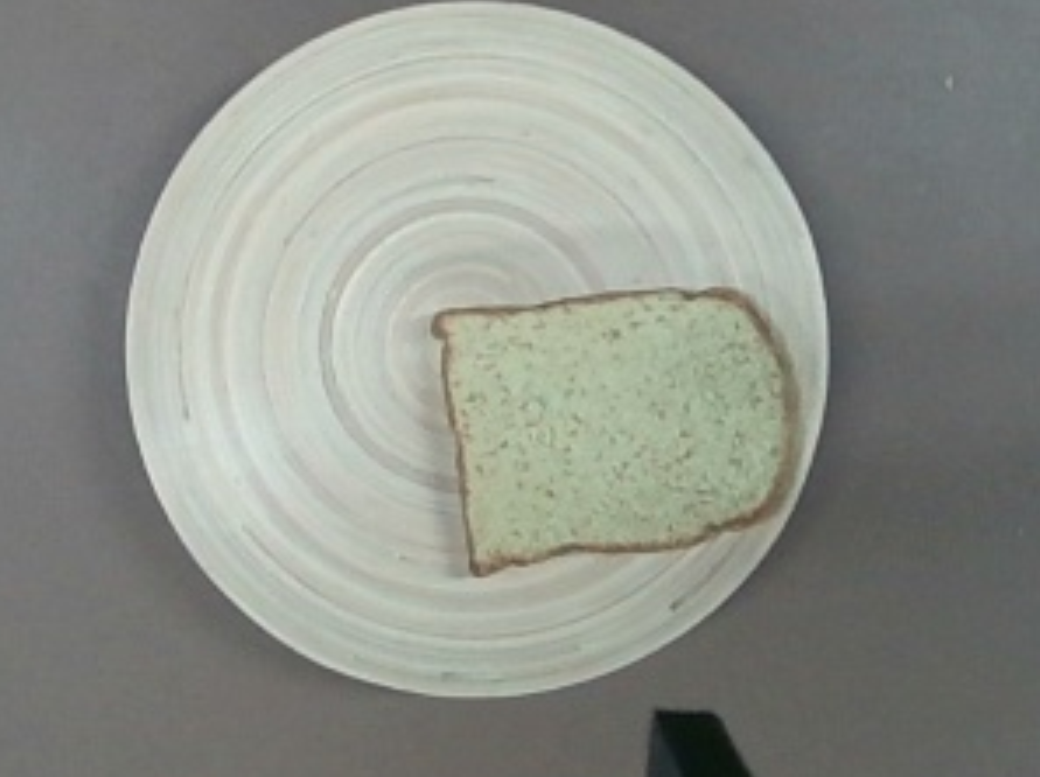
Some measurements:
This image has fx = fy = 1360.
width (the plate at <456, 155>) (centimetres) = 31
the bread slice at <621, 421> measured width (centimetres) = 14
